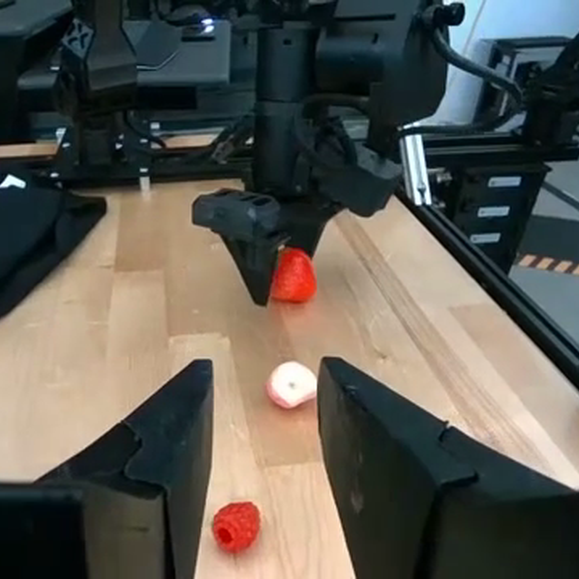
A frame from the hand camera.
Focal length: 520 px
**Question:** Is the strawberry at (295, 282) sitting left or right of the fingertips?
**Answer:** It's right for the strawberry at (295, 282).

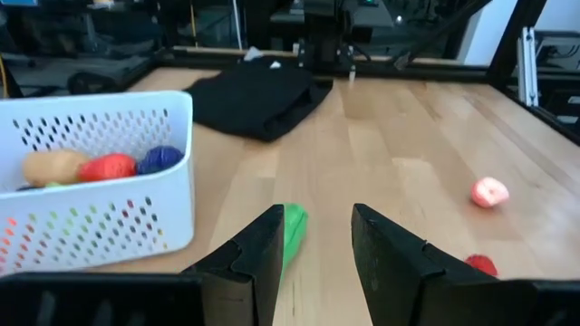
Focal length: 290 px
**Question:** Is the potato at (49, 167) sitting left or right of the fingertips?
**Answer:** It's left for the potato at (49, 167).

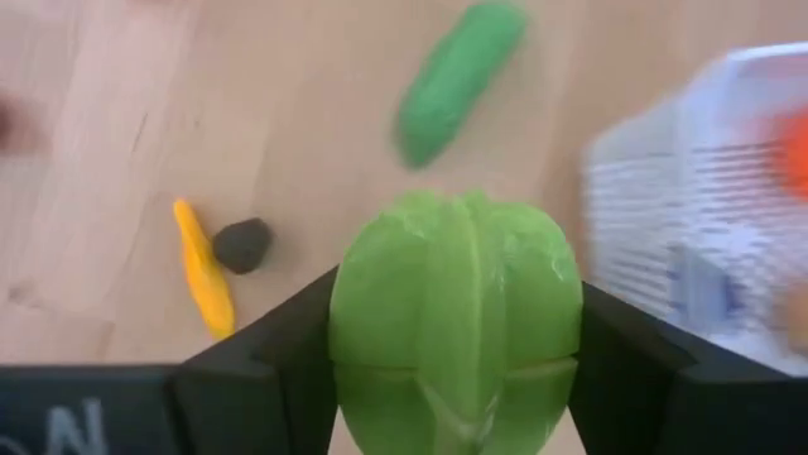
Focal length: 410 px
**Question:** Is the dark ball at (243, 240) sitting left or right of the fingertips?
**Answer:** It's left for the dark ball at (243, 240).

